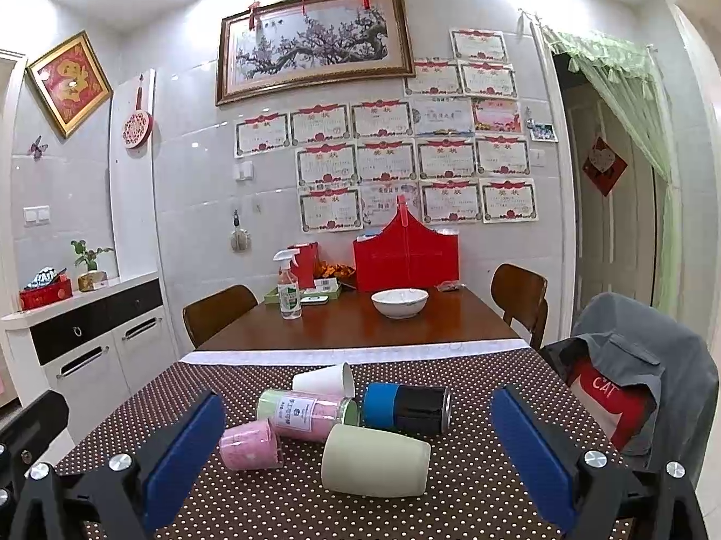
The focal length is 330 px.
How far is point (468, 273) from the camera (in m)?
1.476
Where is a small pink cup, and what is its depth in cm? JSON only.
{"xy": [247, 447], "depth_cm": 35.4}
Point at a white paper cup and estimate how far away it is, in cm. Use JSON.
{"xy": [363, 462], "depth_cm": 30.7}
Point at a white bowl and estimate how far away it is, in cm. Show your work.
Position in the image: (399, 303)
Edges: (373, 303), (425, 303)
Span in the image = 425 - 373 = 52 px
True span: about 14.9 cm
Depth = focal length * true span / span in the image = 330 * 14.9 / 52 = 94.6 cm
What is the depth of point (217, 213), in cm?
151.5
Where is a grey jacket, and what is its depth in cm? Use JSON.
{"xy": [636, 345], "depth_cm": 54.1}
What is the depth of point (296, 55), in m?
1.282
